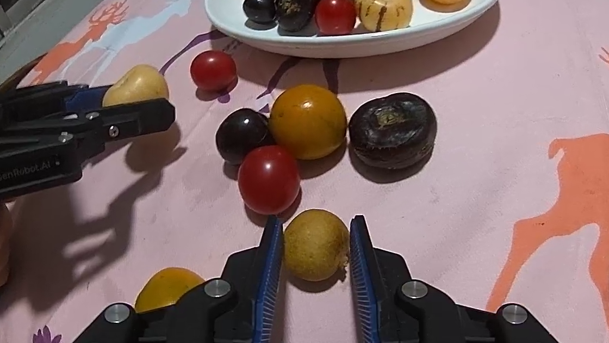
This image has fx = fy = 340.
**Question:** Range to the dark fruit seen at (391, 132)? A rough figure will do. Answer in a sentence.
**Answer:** The distance from the camera to the dark fruit seen at (391, 132) is 15 cm.

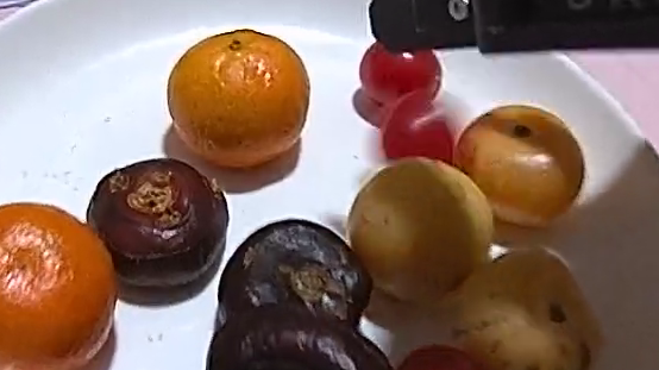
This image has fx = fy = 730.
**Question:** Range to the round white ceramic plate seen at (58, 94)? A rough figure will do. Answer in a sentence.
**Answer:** The distance from the camera to the round white ceramic plate seen at (58, 94) is 26 cm.

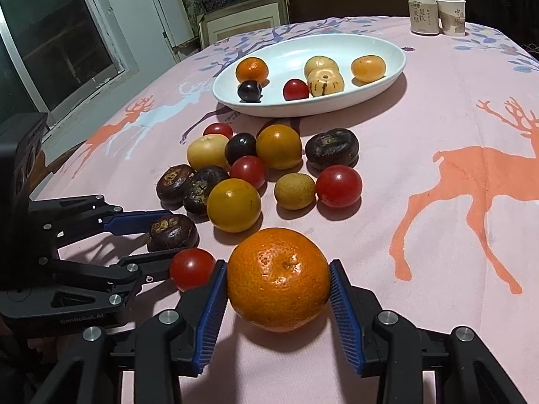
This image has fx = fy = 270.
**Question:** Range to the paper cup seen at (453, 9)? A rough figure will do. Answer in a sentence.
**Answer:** The distance from the camera to the paper cup seen at (453, 9) is 36 cm.

